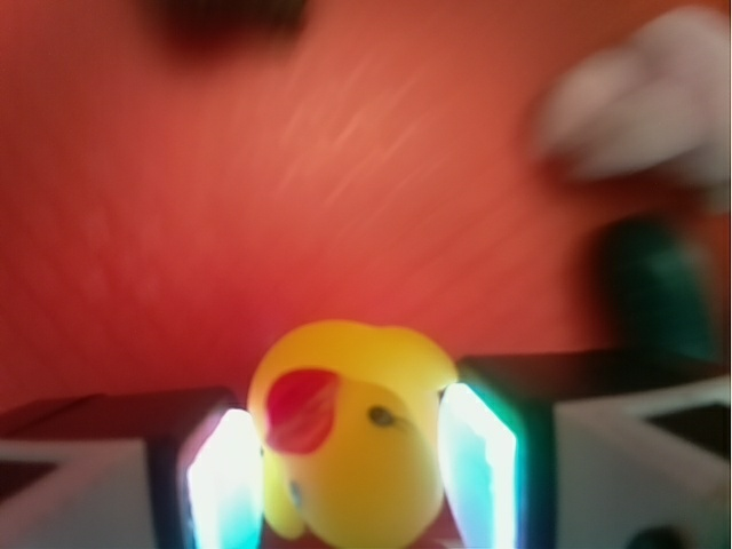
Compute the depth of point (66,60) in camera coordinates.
~3.1 inches
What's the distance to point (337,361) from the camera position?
~3.4 inches
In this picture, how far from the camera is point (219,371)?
~3.5 inches
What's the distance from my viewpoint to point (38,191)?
~3.2 inches
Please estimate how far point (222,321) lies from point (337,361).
~1.1 inches
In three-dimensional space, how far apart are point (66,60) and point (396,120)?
~3.1 inches
